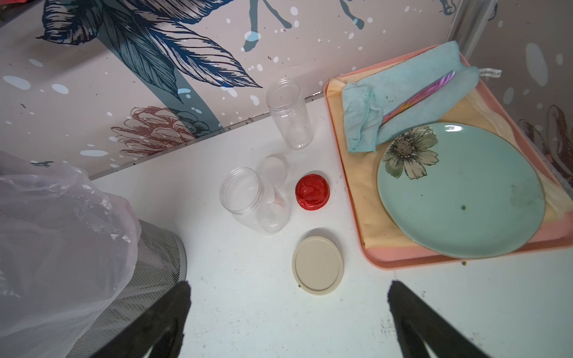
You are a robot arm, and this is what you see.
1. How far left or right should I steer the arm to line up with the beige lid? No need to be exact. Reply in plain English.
Seen from the wrist camera, the beige lid is offset from the fingertips by 0.05 metres right.
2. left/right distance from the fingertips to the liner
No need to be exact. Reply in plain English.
The TCP must translate sideways to align with the liner, by 0.23 metres left.
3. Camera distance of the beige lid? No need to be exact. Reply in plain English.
The distance from the camera to the beige lid is 0.32 metres.
